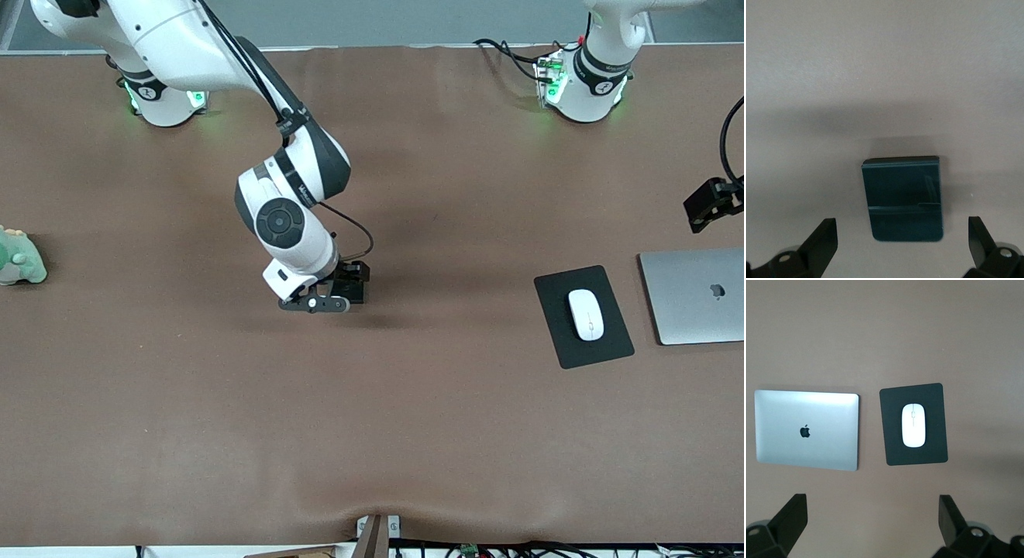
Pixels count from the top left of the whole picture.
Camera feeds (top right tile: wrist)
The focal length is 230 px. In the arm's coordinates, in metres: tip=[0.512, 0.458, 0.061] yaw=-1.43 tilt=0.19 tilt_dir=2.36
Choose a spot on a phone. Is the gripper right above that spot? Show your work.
Phone: at (903, 198)
Going straight down, the gripper lands at: (911, 195)
Offset right in the image ≈ -0.008 m
Offset up in the image ≈ -0.004 m
Image right, in the arm's axes = (cos(yaw), sin(yaw)) = (cos(-1.43), sin(-1.43)) = (0.140, -0.990)
Image up, in the arm's axes = (-sin(yaw), cos(yaw)) = (0.990, 0.140)
Move = offset right × image right + offset up × image up = -0.008 × (0.140, -0.990) + (-0.004) × (0.990, 0.140) = (-0.005, 0.007) m
New position = tip + move = (0.512, 0.458) + (-0.005, 0.007) = (0.507, 0.465) m
Distance to move = √((-0.005)² + 0.007²) = 0.009 m
Lined up (within 0.02 m)? 0.009 < 0.02, so yes
